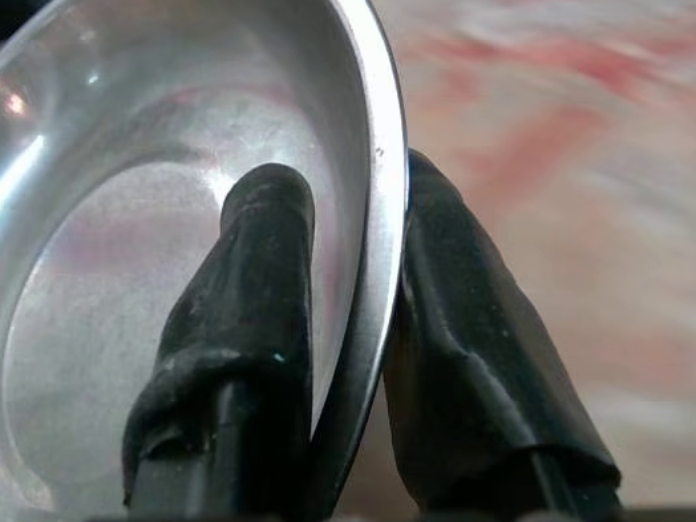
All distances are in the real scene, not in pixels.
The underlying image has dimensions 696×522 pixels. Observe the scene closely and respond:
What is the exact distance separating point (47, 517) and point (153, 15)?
140 millimetres

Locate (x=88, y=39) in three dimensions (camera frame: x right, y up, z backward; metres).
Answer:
(-0.084, 0.072, -0.165)

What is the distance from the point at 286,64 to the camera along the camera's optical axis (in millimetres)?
130

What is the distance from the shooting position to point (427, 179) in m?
0.08

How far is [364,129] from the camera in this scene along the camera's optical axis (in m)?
0.08

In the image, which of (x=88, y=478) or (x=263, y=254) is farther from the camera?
(x=88, y=478)

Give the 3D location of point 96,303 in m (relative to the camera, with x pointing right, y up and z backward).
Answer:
(-0.069, -0.011, -0.142)

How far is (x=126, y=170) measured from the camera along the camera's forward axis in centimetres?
16.1

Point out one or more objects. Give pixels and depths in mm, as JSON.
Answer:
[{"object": "plate", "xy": [98, 199], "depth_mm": 164}]

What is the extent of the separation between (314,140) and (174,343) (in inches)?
2.72

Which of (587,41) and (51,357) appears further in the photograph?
(587,41)

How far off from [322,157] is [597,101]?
200 millimetres

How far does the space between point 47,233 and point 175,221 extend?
6.5 centimetres

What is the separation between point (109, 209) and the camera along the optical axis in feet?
0.52

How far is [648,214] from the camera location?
196 mm

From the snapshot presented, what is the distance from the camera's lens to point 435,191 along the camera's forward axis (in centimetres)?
7.3

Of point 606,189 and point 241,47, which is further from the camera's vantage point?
point 606,189

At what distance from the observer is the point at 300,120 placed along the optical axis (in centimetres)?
12.4
